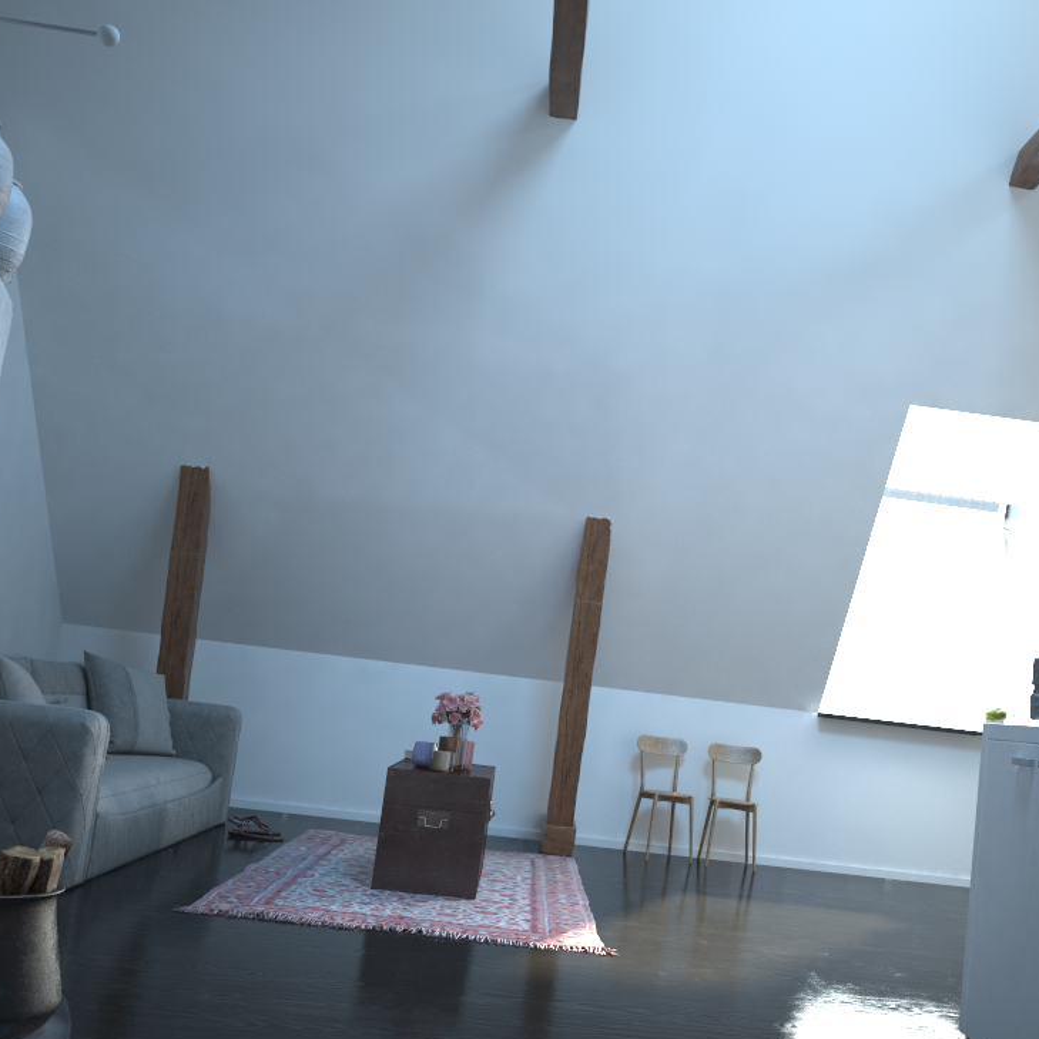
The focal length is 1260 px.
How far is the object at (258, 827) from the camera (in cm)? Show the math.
Edge pixels: (228, 831), (282, 835)
Actual span ≈ 26.8 cm
Span in pixels = sqrt((282 - 228)^2 + (835 - 831)^2) = 54 px
Distance from the camera = focal length * actual span / span in pixels = 1260 * 26.8 / 54 = 625.3 cm
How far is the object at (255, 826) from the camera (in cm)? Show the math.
Edge pixels: (229, 831), (282, 835)
Actual span ≈ 26.4 cm
Span in pixels = sqrt((282 - 229)^2 + (835 - 831)^2) = 53 px
Distance from the camera = focal length * actual span / span in pixels = 1260 * 26.4 / 53 = 627.6 cm
